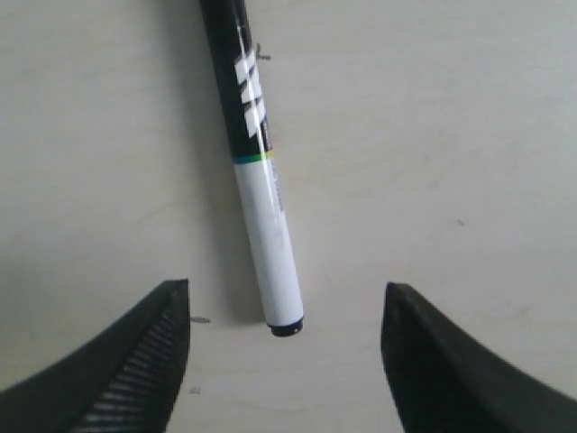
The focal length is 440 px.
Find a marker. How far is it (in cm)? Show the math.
Position in the image: (233, 50)
Edges: (235, 170), (273, 162)
Span in pixels = √((273 − 235)² + (170 − 162)²) = 39 px
Real span ≈ 1.4 cm
Distance from the camera = focal length × real span / span in pixels = 440 × 1.4 / 39 = 15.8 cm
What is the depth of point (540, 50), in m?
0.168
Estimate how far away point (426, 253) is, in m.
0.182
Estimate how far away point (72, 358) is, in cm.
7.8
